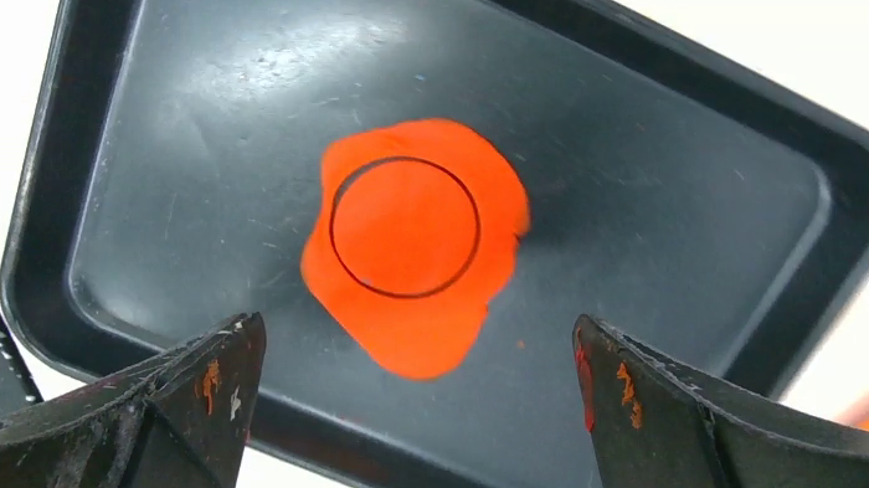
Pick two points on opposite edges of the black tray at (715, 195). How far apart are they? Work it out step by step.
True span ≈ 33.8 cm
Edges: (47, 69), (800, 362)
Apparent span = √((800 - 47)² + (362 - 69)²) = 808 px
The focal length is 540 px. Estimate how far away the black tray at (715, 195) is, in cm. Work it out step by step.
Depth = focal length × true span / apparent span = 540 × 33.8 / 808 = 22.6 cm
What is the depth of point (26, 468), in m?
0.061
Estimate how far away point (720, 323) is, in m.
0.256
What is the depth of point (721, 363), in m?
0.258
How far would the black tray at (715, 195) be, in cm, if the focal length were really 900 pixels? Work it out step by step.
Depth = focal length × true span / apparent span = 900 × 33.8 / 808 = 37.6 cm
